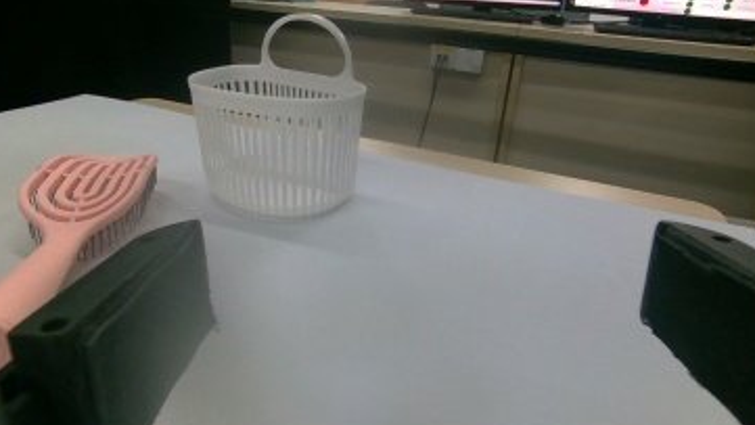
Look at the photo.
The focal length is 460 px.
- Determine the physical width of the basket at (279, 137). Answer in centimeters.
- ~12.5 cm.
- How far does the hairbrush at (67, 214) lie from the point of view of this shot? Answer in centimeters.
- ~27.9 cm.
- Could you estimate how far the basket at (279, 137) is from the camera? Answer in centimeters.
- ~31.6 cm.
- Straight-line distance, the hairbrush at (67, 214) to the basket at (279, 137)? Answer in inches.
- ~5.5 in.
